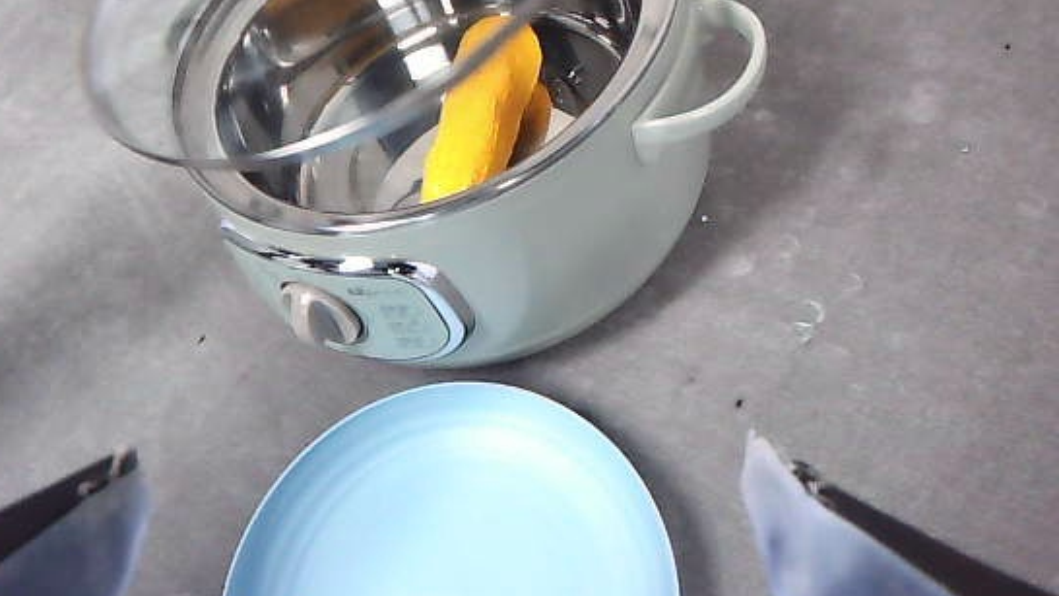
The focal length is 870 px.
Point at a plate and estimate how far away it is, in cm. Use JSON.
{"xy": [449, 587], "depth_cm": 38.4}
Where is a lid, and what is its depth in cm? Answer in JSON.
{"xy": [208, 35], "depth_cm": 43.4}
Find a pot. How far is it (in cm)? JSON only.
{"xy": [516, 230], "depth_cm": 34.0}
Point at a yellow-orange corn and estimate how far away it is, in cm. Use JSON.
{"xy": [478, 113], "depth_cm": 41.6}
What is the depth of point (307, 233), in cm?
34.8
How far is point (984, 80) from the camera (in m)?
0.435
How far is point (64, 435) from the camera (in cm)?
50.6
